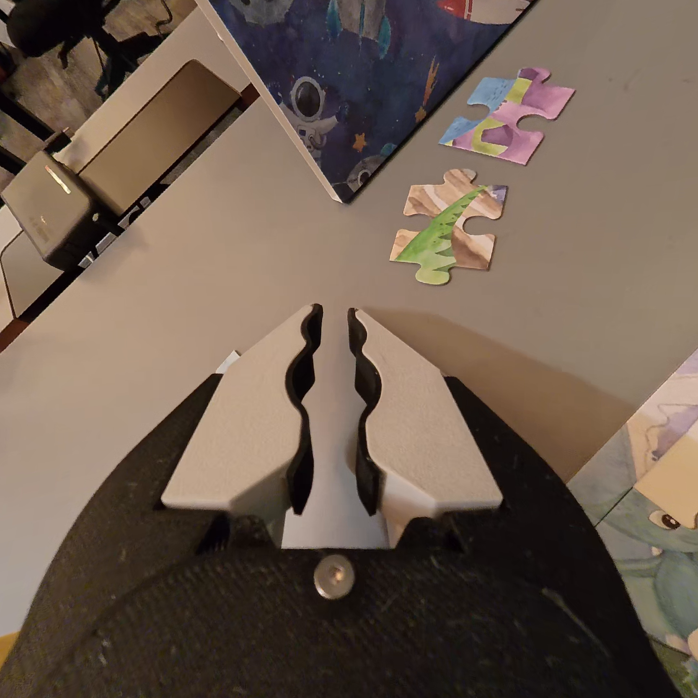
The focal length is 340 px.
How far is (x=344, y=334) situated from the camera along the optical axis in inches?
6.61

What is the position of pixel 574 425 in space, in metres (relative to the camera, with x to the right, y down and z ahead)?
(0.082, 0.028, 0.126)

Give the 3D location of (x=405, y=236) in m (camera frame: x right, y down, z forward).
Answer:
(0.028, -0.057, 0.172)

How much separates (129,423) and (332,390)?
5.10 inches

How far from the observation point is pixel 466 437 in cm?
7.9

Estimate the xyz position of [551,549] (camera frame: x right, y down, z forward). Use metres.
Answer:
(0.034, 0.034, 0.058)

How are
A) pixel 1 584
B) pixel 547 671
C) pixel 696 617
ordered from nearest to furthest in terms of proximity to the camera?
pixel 547 671, pixel 696 617, pixel 1 584

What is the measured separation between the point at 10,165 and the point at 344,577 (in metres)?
2.004

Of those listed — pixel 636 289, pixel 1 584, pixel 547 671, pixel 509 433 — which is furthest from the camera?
pixel 1 584

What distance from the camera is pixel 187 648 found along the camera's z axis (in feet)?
0.141

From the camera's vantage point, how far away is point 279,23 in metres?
0.132

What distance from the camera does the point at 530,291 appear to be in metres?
0.145

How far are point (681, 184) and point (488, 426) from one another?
0.141m

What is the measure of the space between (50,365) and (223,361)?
151mm

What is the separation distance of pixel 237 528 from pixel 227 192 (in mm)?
226

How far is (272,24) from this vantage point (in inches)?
5.13

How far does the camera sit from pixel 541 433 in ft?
0.422

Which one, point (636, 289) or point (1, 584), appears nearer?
point (636, 289)

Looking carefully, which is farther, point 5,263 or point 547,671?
point 5,263

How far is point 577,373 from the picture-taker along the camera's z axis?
0.131 metres

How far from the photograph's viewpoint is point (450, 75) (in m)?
0.182

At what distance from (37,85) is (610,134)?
11.664ft
